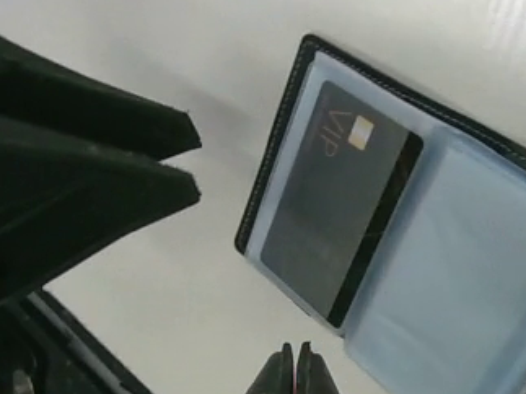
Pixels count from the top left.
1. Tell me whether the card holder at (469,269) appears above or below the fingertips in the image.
above
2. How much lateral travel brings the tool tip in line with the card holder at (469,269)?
right by 5.6 cm
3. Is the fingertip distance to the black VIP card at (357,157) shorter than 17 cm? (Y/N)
Y
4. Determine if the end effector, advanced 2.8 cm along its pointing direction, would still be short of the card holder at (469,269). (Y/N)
Y
